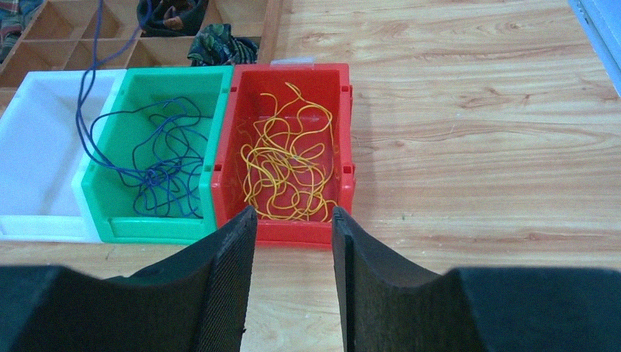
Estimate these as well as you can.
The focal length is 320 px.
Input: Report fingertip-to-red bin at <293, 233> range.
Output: approx. 14.0 cm
